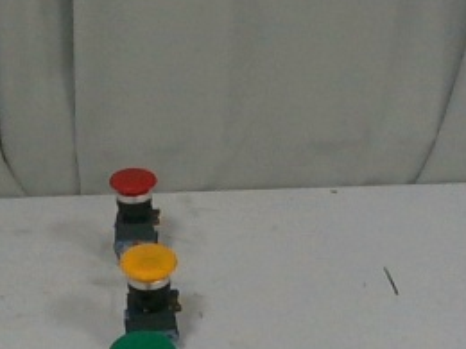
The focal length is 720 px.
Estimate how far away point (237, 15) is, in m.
0.60
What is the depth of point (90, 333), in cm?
53.0
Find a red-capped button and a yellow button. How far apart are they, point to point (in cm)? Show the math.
Red-capped button: pixel (135, 179), depth ≈ 57.3 cm
Yellow button: pixel (147, 263), depth ≈ 47.4 cm
Gap across the image ≈ 6.4 cm
Depth gap = 57.3 - 47.4 = 9.9 cm
Distance = √(gap across the image² + depth gap²) = √(6.4² + 9.9²) = 11.8 cm
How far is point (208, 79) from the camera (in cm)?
63.0
